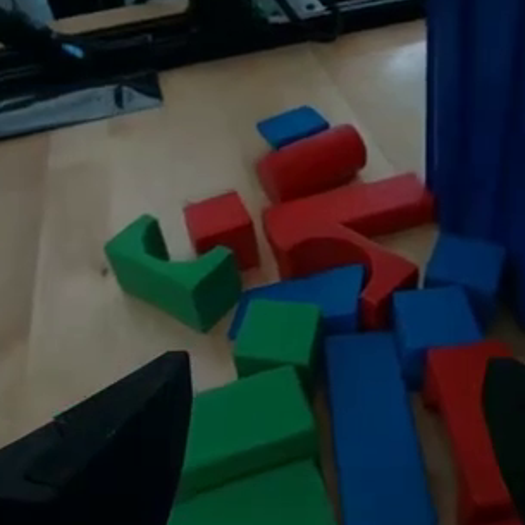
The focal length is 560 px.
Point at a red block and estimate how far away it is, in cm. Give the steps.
Pixel: (216, 217)
Opposite edges: (193, 244), (252, 226)
Apparent span = √((252 − 193)² + (244 − 226)²) = 62 px
True span ≈ 3.0 cm
Distance = focal length × true span / apparent span = 560 × 3.0 / 62 = 27.1 cm
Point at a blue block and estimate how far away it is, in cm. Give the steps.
Pixel: (388, 510)
Opposite edges: (336, 455), (418, 446)
Apparent span = √((418 − 336)² + (455 − 446)²) = 82 px
True span ≈ 2.9 cm
Distance = focal length × true span / apparent span = 560 × 2.9 / 82 = 19.8 cm
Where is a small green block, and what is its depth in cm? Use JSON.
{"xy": [193, 288], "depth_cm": 24.8}
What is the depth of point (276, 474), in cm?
19.4
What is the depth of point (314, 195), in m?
0.314
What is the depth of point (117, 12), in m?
0.565
